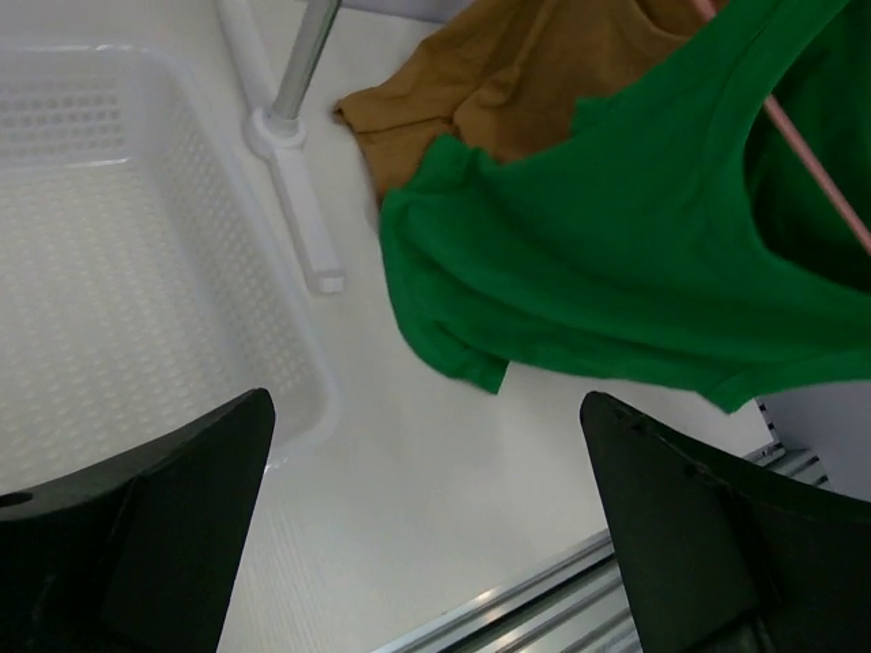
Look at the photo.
1. Left or right of the claw is the white basket located at (150, 302)? Reply in plain English.
Aligning the TCP with the white basket located at (150, 302) requires a shift to the left.
2. Estimate how far from the lens the white basket located at (150, 302) is. Reply in plain English.
Along the camera's viewing axis, the white basket located at (150, 302) is 0.434 m out.
3. Say how far the tool tip is from the green garment located at (667, 250). Reply in plain English.
The gap between the jaw tips and the green garment located at (667, 250) is about 0.306 m.
